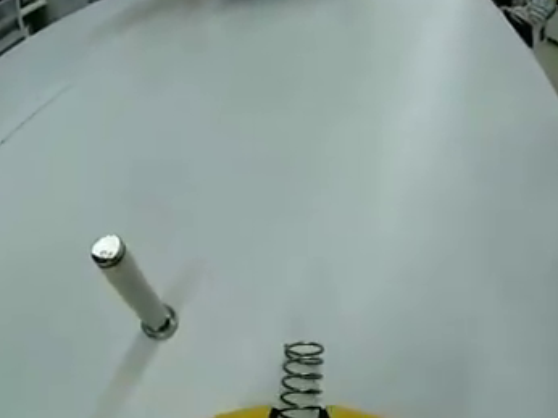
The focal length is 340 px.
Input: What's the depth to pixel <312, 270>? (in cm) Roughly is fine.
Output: approximately 16 cm
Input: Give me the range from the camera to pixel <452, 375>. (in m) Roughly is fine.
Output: approximately 0.12 m
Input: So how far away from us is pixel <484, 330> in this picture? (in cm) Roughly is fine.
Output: approximately 13 cm
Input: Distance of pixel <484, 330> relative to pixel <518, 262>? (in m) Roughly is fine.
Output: approximately 0.05 m
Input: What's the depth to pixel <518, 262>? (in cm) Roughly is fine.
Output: approximately 15 cm
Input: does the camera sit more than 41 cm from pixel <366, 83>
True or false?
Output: false
